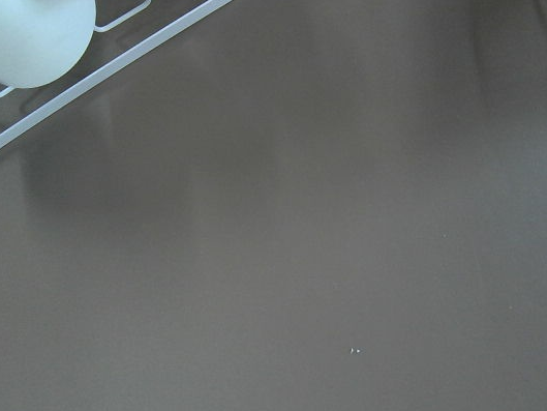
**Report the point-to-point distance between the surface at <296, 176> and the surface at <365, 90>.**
roughly 75 millimeters

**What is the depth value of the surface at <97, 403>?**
roughly 330 millimeters

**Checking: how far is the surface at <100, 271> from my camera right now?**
roughly 334 millimeters

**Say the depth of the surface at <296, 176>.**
roughly 326 millimeters

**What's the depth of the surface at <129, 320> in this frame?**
roughly 331 millimeters

